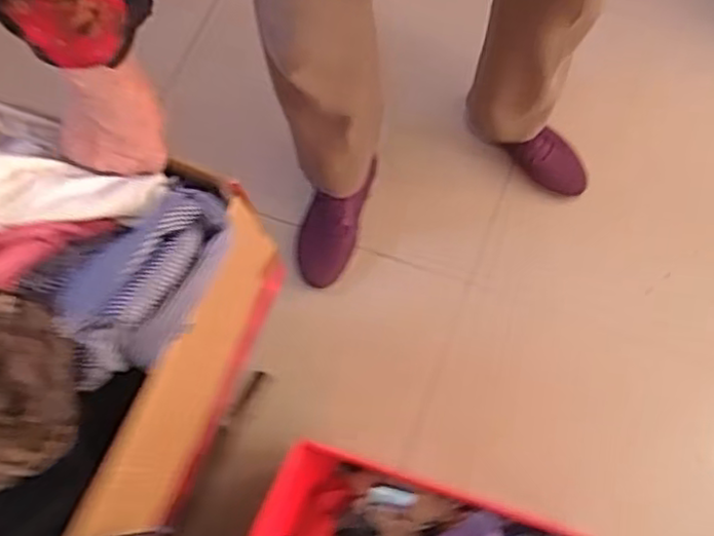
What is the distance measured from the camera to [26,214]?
0.611m

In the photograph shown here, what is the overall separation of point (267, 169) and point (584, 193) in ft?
1.944

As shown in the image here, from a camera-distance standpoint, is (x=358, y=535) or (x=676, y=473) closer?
(x=358, y=535)

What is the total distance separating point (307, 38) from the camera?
2.359 ft

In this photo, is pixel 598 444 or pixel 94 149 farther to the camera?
pixel 598 444

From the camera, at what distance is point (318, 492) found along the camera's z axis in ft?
2.713

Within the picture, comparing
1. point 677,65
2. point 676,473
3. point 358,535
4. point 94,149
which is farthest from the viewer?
point 677,65

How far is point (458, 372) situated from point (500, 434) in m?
0.120

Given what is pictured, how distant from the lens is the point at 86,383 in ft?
1.978

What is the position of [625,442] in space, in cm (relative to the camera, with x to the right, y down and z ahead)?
(42.8, 28.1, 99.3)

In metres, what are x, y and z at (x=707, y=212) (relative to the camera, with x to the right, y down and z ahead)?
(0.586, -0.096, 1.022)

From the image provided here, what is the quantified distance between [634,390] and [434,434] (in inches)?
13.23

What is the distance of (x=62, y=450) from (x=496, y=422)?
64.6 centimetres

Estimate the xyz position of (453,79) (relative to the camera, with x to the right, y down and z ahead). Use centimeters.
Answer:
(16.6, -31.1, 111.3)

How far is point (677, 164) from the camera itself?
3.458ft

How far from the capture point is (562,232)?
1.078 meters

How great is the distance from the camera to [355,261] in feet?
3.647

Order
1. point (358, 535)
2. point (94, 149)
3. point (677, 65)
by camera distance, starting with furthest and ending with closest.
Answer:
1. point (677, 65)
2. point (358, 535)
3. point (94, 149)

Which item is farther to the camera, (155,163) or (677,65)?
(677,65)

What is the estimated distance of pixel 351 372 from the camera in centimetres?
105.7

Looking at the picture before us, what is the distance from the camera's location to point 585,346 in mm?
1048

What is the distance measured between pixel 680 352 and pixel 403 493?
52.3 centimetres

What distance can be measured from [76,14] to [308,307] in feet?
2.075
